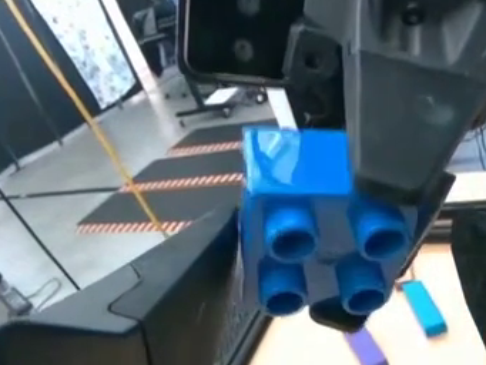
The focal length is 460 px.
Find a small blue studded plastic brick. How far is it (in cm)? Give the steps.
Location: (327, 240)
Opposite edges: (241, 221), (415, 221)
Span in the image = 415 - 241 = 174 px
True span ≈ 3.1 cm
Distance from the camera = focal length × true span / span in the image = 460 × 3.1 / 174 = 8.2 cm
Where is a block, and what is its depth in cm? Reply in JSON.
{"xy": [425, 310], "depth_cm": 51.7}
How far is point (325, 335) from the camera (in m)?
0.545
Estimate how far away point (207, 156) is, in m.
3.572
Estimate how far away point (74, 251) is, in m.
2.803
